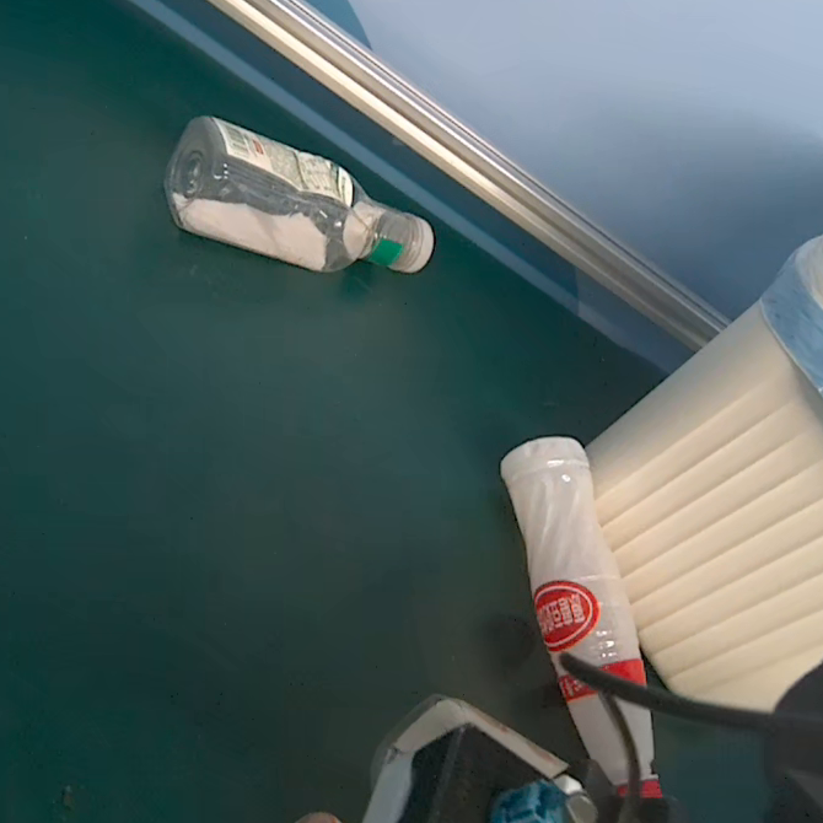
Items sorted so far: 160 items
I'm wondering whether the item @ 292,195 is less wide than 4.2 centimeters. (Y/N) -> N
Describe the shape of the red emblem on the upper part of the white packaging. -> The red emblem is oval.
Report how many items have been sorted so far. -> 160 items have been sorted so far.
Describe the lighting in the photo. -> Rather dim and uneven, with soft shadows.
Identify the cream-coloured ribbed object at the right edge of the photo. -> It looks like a waste bin with a bluish liner over its rim.
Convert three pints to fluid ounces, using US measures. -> Three US pints equal 48 US fluid ounces.
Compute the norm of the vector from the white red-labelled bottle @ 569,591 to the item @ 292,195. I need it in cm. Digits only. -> 27.5
